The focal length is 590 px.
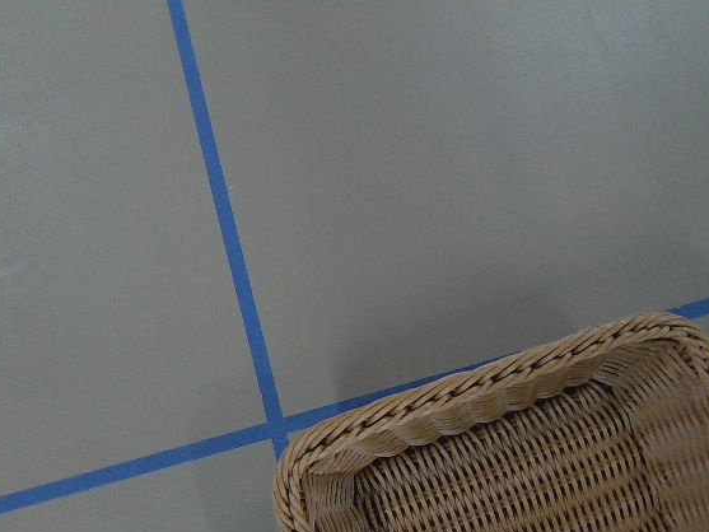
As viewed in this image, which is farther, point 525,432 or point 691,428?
point 525,432

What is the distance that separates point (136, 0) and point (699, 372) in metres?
0.433

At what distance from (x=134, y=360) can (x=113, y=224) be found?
0.300 ft

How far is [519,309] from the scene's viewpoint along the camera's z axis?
380 mm

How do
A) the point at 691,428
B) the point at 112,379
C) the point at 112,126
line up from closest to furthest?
the point at 691,428 → the point at 112,379 → the point at 112,126

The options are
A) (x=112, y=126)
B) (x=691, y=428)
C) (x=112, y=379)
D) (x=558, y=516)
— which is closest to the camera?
(x=691, y=428)

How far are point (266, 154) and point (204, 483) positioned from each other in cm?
21.5

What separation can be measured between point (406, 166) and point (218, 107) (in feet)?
0.444

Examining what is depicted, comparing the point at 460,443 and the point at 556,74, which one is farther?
the point at 556,74

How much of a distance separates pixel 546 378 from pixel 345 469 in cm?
12.2

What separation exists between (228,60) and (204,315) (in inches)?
7.02

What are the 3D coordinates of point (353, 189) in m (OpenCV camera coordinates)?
(-0.001, -0.052, 0.398)

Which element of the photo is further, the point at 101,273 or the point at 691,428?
the point at 101,273

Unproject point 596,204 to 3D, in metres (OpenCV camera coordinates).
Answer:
(0.163, -0.042, 0.393)

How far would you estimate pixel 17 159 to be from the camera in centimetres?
40.6

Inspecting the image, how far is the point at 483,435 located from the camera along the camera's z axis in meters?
0.350

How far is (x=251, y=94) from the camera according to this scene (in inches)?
16.24

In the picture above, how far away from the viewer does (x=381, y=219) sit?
1.292 feet

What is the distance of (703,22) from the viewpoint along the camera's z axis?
417mm

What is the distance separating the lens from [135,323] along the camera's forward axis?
1.257 ft

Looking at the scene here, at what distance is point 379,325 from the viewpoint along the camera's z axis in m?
0.380

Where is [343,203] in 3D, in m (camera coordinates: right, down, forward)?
(-0.008, -0.042, 0.396)

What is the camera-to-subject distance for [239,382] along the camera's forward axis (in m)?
0.374
